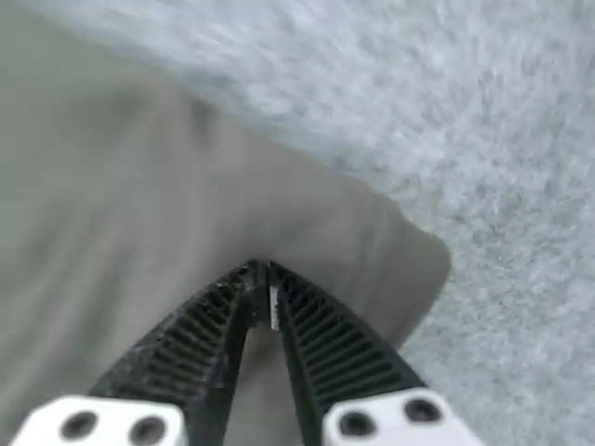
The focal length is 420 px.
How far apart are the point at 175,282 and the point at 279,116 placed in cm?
6.4

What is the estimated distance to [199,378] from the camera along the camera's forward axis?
0.086 metres

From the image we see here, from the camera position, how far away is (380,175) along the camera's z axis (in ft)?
0.446

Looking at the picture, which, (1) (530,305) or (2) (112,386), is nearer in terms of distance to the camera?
(2) (112,386)

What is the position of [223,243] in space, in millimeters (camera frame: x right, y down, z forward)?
(-22, 9, 137)

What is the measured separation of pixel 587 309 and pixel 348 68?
0.121 m

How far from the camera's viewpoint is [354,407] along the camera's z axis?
75mm

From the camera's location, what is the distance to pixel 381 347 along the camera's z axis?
9.3cm

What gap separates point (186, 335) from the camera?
9.7 centimetres

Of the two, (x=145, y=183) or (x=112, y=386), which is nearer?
(x=112, y=386)

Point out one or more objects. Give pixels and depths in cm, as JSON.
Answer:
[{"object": "cloth", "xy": [140, 215], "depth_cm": 13.7}]

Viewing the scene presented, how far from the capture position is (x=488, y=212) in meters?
0.141

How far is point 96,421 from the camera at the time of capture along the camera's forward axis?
72mm

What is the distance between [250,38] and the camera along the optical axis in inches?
4.89

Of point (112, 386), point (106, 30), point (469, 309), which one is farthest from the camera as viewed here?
point (469, 309)

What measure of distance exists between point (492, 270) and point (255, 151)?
9.0cm

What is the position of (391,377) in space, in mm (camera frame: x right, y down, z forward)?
(20, 33, 86)

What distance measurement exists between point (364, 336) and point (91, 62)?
110 millimetres
